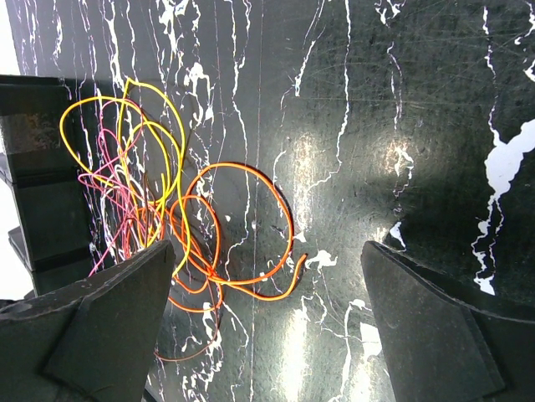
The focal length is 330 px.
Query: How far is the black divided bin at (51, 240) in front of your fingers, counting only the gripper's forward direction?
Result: 0.166 metres
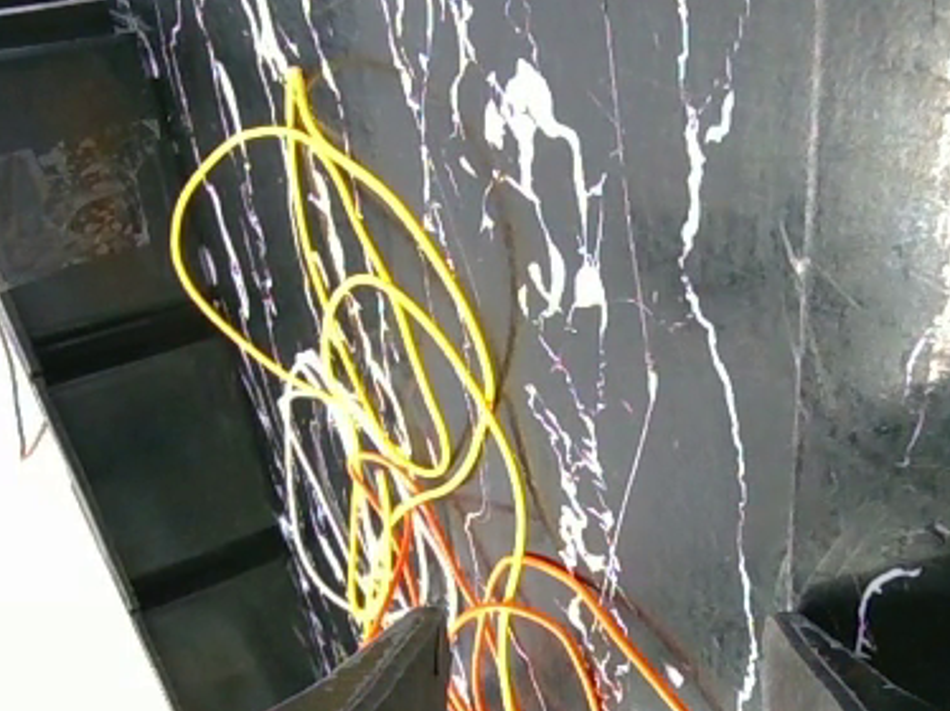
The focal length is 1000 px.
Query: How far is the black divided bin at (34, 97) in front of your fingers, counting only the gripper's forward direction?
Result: 0.251 metres
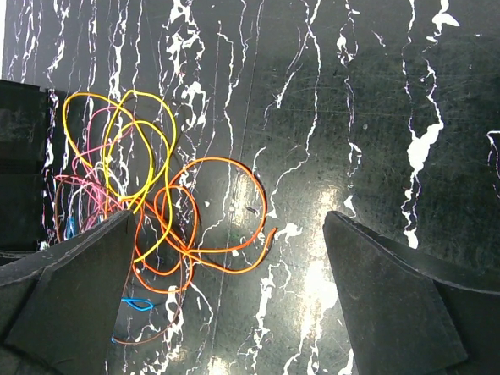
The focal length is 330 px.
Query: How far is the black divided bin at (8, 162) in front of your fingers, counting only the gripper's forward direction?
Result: 0.219 metres
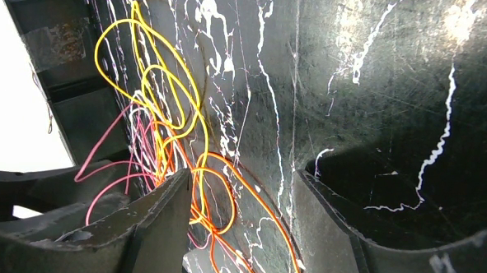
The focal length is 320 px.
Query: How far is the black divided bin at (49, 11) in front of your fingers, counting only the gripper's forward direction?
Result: 0.247 metres
